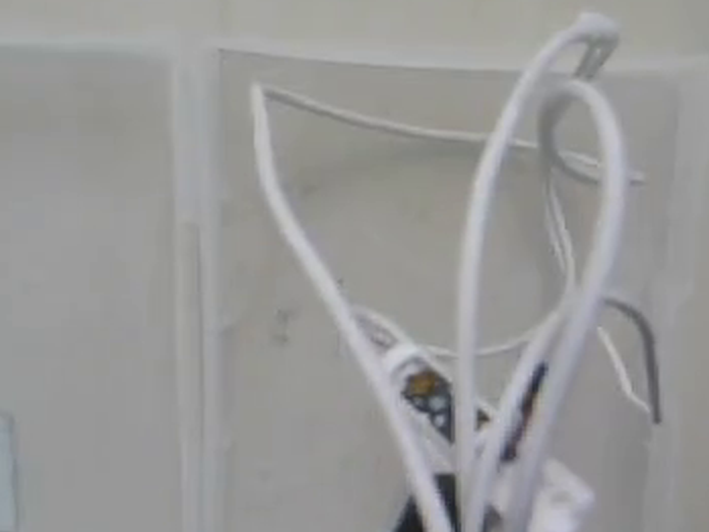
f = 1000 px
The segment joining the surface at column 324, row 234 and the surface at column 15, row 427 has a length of 0.072 m.
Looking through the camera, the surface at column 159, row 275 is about 0.199 m away.
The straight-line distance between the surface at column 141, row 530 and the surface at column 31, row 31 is 0.100 m.
